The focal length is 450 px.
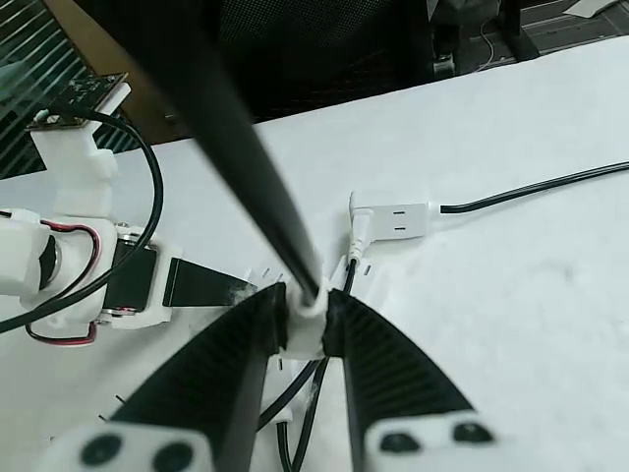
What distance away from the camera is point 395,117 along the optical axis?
38.2 centimetres

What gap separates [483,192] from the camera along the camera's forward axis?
0.298m

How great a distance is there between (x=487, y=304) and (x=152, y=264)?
0.179m

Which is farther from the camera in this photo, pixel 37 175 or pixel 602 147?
pixel 37 175

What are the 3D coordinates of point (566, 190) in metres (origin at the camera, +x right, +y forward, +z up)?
(0.160, 0.279, 0.025)

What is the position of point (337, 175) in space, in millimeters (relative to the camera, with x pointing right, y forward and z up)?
(23, 354, 43)

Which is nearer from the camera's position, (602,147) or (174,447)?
(174,447)

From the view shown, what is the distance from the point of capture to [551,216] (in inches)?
10.60

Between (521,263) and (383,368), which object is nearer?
(383,368)

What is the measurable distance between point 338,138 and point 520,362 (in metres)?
0.235

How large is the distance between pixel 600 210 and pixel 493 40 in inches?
64.01

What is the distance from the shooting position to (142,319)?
0.225m

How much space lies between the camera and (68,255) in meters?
0.204

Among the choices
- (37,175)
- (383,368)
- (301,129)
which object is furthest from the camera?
(37,175)

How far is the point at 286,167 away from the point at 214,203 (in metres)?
0.068

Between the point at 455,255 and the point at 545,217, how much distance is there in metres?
0.058

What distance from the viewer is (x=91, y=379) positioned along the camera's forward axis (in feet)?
0.960

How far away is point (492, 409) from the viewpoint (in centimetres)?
20.9

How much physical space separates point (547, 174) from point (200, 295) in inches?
9.12

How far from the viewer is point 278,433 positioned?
0.726 ft

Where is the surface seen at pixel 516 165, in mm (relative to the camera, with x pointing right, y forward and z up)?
(141, 304, 43)

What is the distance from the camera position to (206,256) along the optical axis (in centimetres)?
33.8

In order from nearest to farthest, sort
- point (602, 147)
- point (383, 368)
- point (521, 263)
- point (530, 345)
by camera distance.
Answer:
point (383, 368)
point (530, 345)
point (521, 263)
point (602, 147)
